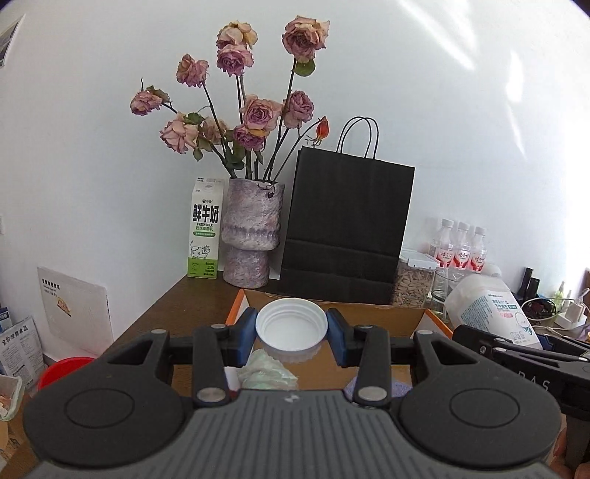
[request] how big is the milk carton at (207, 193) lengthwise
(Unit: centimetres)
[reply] Approximately 23.5 centimetres
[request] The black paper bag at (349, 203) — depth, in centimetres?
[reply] Approximately 58.2 centimetres
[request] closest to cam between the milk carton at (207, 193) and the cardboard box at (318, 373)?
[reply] The cardboard box
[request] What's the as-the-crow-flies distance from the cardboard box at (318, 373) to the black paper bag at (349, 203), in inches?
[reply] Approximately 14.2 inches
